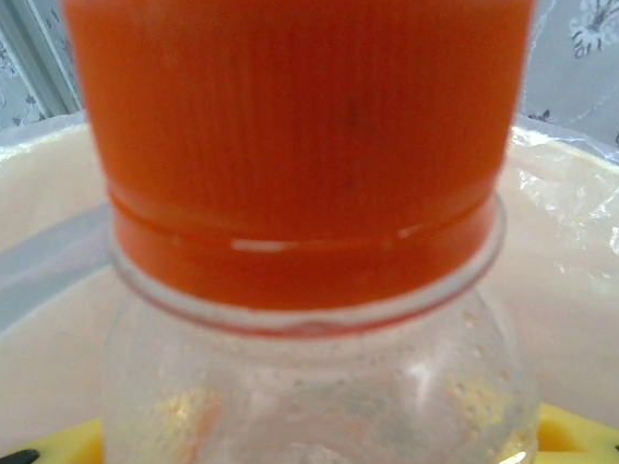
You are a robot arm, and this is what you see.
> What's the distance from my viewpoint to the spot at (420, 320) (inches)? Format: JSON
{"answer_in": 4.3}
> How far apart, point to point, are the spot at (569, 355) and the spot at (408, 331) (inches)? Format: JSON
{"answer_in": 2.4}
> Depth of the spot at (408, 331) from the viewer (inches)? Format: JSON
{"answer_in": 4.3}
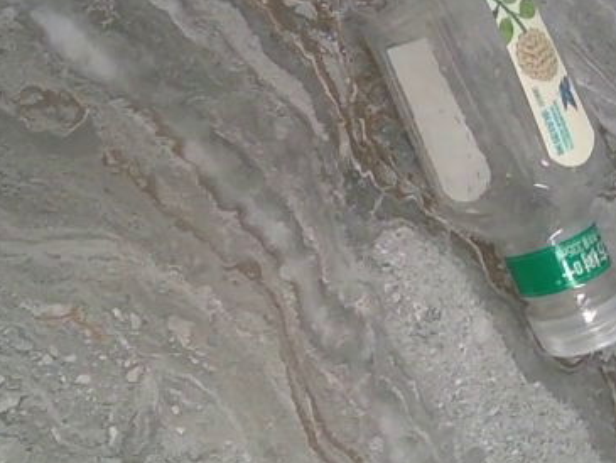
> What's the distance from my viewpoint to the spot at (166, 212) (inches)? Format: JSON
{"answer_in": 9.0}
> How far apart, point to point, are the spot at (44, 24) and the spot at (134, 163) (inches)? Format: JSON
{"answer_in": 2.2}
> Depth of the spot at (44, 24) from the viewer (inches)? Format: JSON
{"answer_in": 8.6}
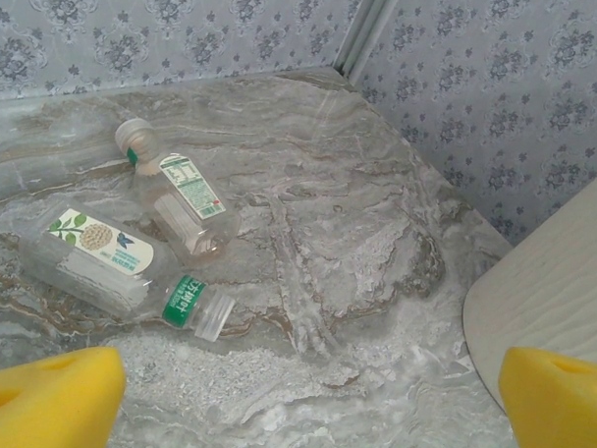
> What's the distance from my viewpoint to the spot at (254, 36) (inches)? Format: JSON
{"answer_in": 23.1}
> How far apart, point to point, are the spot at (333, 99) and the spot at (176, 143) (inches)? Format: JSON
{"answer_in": 11.7}
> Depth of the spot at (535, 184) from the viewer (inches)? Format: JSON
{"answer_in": 23.2}
